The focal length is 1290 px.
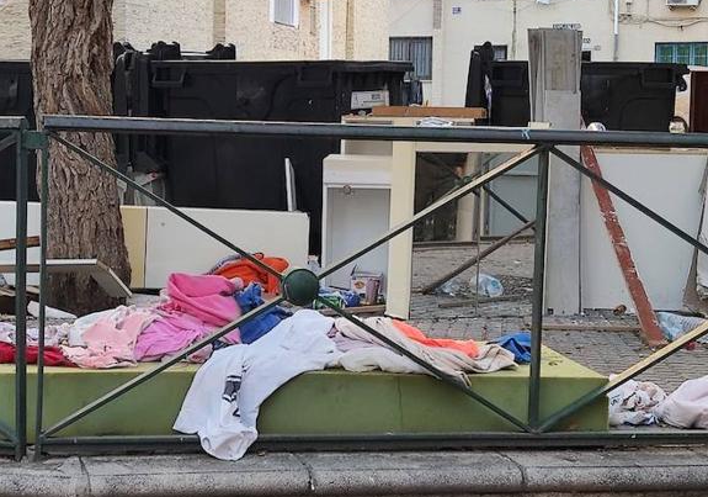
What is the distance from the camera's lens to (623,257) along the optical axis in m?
6.31

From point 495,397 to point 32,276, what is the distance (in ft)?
9.78

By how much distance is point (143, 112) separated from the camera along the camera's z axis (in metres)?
8.84

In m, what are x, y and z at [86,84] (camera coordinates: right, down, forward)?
(-1.13, -0.69, 5.41)

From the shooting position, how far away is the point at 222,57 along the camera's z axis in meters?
9.98

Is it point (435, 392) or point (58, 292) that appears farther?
point (58, 292)

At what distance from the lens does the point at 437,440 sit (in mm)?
3822

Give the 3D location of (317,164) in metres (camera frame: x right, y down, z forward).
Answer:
(-0.24, -0.55, 8.46)

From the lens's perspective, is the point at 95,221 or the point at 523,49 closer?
the point at 95,221

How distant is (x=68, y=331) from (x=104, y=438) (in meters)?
0.66

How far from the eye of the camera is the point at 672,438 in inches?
157

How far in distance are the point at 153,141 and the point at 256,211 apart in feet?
4.25

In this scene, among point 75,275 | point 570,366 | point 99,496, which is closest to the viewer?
point 99,496

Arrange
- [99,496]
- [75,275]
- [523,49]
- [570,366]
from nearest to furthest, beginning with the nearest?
1. [99,496]
2. [570,366]
3. [75,275]
4. [523,49]

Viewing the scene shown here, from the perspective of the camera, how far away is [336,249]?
23.9 ft

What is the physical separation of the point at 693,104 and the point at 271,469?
762 cm

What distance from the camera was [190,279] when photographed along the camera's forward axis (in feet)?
14.3

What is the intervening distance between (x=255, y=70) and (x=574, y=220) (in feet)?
9.79

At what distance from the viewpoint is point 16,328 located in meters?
3.57

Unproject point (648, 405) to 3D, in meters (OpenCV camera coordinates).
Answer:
(0.94, 0.50, 4.27)

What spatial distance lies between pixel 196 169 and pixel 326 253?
5.37 feet

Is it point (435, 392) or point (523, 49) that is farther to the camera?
point (523, 49)

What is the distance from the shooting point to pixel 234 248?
3.74 meters
